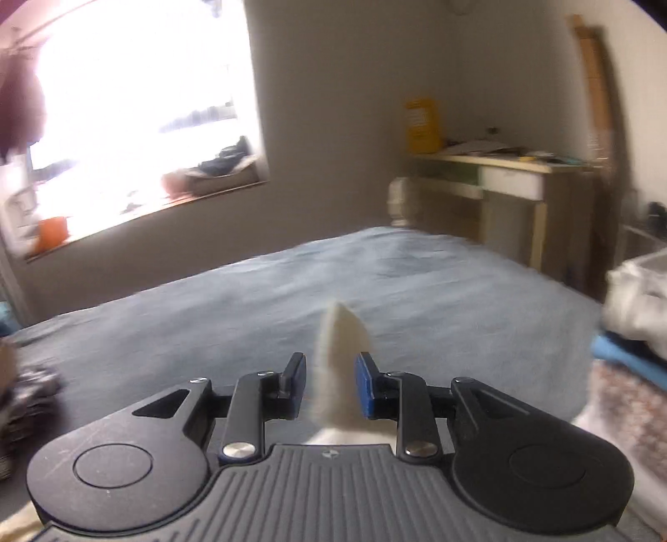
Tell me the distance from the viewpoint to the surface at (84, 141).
43.0 inches
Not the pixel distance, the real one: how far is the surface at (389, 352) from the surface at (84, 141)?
68.4 inches
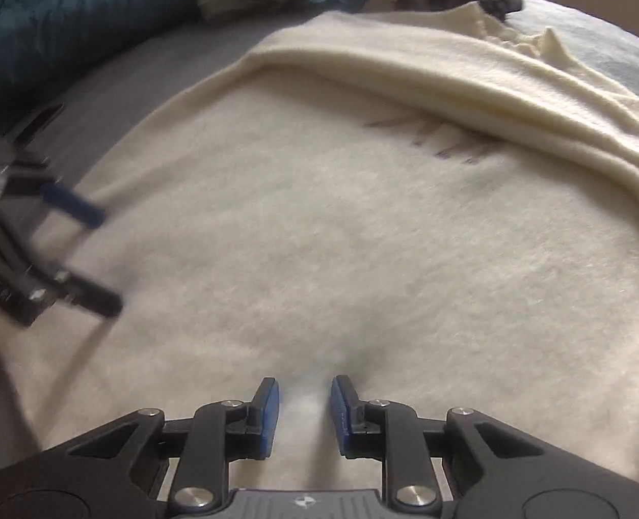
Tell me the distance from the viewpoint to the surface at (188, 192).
10.3 inches
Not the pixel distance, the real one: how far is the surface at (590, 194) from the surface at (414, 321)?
6.3 inches
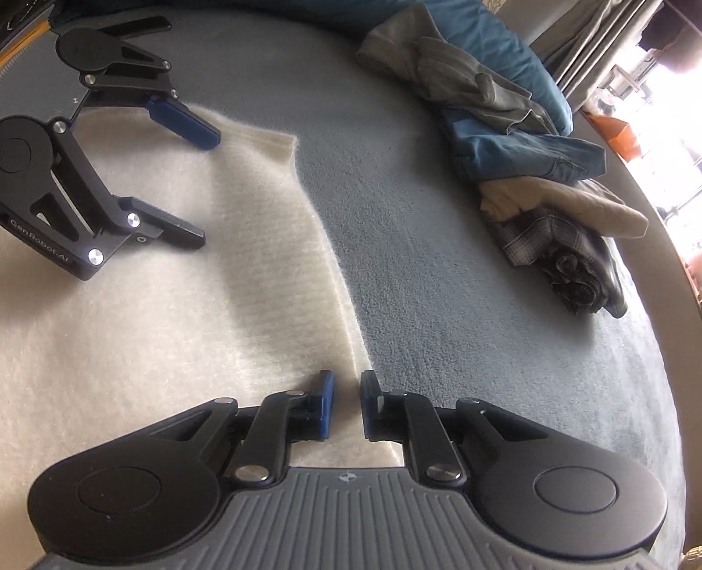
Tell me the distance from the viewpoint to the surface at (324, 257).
7.1 inches
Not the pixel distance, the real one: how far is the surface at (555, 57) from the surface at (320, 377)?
63.2 inches
